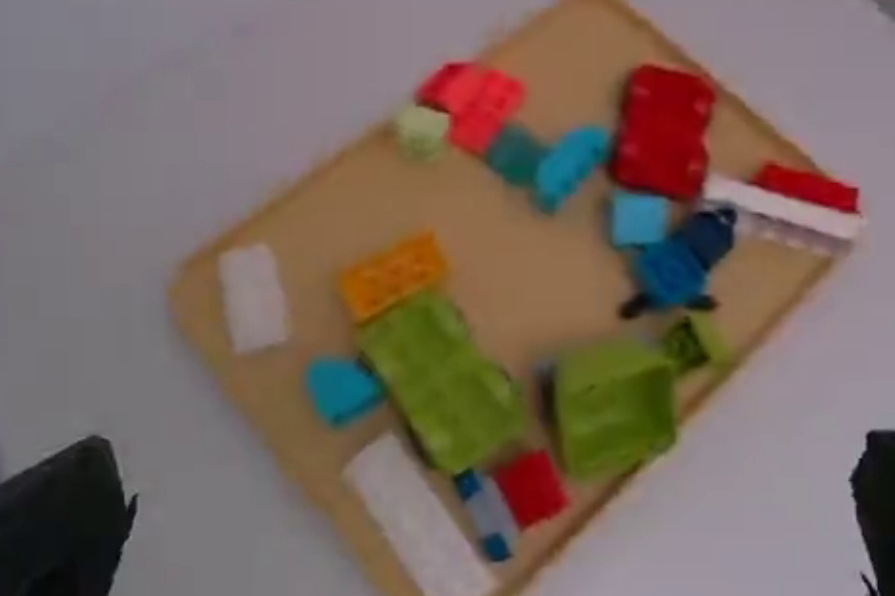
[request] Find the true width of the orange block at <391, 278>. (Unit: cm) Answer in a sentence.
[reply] The orange block at <391, 278> measures 3.2cm across.
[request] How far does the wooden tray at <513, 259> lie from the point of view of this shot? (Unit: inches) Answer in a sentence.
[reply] The depth of the wooden tray at <513, 259> is 18.8in.
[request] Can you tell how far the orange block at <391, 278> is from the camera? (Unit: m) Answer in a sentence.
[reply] The depth of the orange block at <391, 278> is 0.443m.
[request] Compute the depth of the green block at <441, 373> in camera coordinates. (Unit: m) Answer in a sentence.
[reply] Relative to the camera, the green block at <441, 373> sits at a depth of 0.420m.
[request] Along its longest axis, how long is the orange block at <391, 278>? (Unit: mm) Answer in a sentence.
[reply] Tip to tip, the orange block at <391, 278> measures about 63mm.
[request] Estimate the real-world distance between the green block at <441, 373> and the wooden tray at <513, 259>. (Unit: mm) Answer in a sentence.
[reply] Measured point to point, the green block at <441, 373> and the wooden tray at <513, 259> are 93mm apart.
